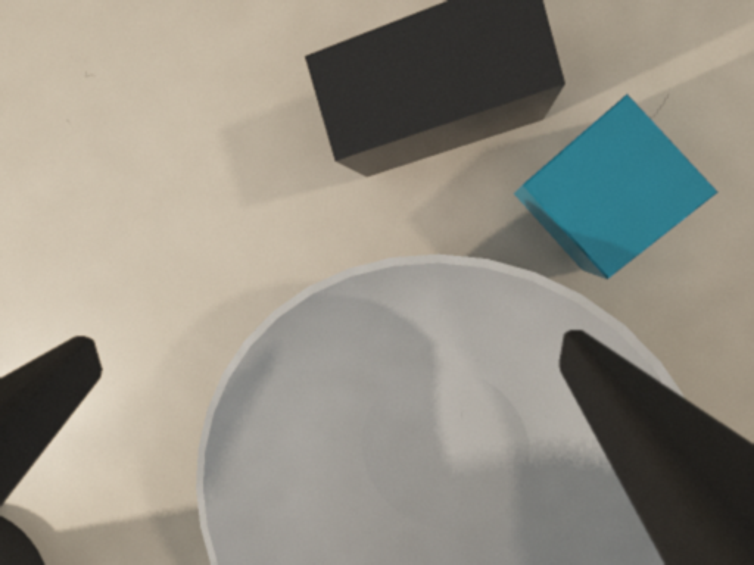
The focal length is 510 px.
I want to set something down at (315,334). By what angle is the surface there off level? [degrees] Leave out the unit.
55
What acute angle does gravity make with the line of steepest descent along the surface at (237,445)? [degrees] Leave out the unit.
28
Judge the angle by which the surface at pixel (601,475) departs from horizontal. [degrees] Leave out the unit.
45
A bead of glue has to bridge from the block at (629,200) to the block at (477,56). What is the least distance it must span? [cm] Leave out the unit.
1.6
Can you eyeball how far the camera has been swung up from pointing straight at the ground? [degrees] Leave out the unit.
12
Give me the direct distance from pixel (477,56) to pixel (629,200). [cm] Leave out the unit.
7.2
